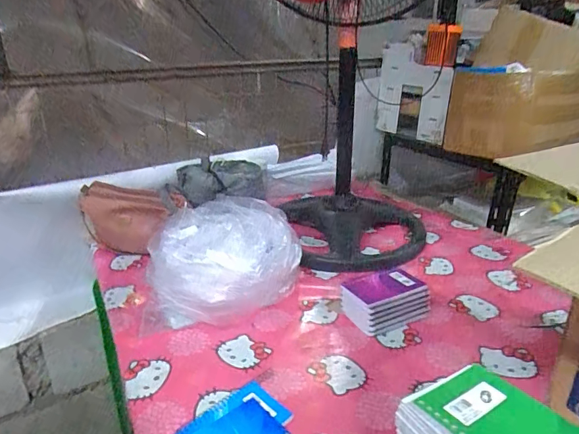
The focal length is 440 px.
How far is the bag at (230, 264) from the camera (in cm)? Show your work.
Edge pixels: (145, 271), (299, 270)
Physical span ~ 29.3 cm
Span in pixels = sqrt((299 - 145)**2 + (271 - 270)**2) = 154 px
Depth = focal length * physical span / span in pixels = 440 * 29.3 / 154 = 83.7 cm
